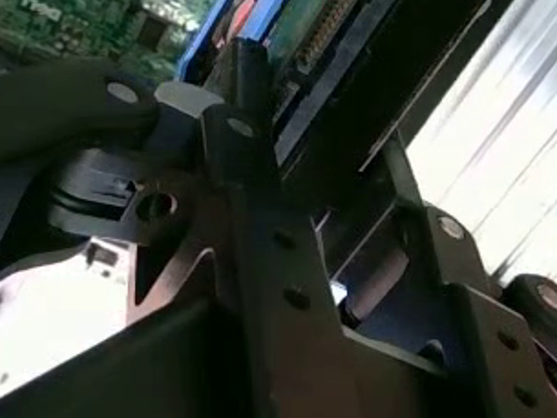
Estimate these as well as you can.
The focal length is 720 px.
> Estimate the camera's range to the spot at x=75, y=134. Use cm. Just the number.
9.7
> Is the spot at x=161, y=66 set back farther from the camera than the spot at x=106, y=212? (yes/no)
yes
> Work out how far the spot at x=400, y=150 is from the camera's viewpoint. Use cm. Just the number.
14.4
> 30 cm: is the spot at x=70, y=240 farther than that from the camera? (yes/no)
no
> Guess how far the spot at x=103, y=123 is from the lens. Use cm. Just the number.
10.1
> What is the distance between the camera and the spot at x=406, y=360? Use cm. Just the number.
9.6
